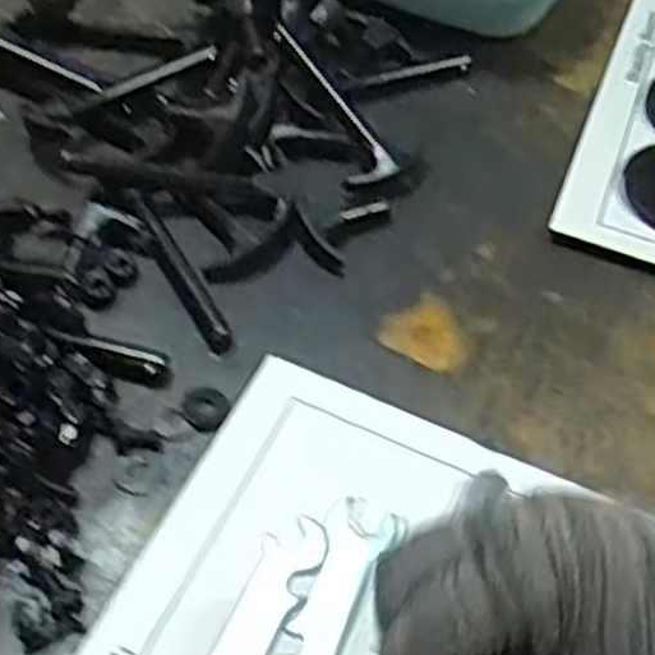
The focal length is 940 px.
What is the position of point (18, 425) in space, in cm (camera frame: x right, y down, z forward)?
(-13.1, 4.2, 40.0)

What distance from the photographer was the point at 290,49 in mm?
542

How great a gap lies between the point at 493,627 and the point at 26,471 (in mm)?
217

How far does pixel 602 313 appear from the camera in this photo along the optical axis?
1.573ft

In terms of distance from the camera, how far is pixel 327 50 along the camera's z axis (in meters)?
0.56

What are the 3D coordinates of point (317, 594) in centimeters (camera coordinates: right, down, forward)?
(-0.4, 10.8, 38.1)

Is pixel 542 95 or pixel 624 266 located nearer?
pixel 624 266

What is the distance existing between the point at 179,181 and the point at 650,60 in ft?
1.04

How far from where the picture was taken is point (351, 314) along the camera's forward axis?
0.47 m

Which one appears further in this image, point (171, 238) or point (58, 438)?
point (171, 238)

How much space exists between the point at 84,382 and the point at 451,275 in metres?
0.19

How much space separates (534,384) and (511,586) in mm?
202

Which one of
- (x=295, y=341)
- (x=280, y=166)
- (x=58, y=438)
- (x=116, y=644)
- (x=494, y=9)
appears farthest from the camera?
(x=494, y=9)

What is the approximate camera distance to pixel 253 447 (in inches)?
16.65

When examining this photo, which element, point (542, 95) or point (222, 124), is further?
point (542, 95)

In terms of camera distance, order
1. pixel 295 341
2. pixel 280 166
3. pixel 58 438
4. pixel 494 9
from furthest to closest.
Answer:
pixel 494 9 → pixel 280 166 → pixel 295 341 → pixel 58 438

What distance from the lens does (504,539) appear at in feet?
0.89

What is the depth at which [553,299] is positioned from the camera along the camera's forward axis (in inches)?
18.96

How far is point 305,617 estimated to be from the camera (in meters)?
0.38

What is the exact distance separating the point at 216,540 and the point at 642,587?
193mm

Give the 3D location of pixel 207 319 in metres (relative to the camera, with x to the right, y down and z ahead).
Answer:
(-0.058, -0.004, 0.456)

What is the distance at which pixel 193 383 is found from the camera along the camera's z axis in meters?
0.44

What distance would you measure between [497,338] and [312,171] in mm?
139
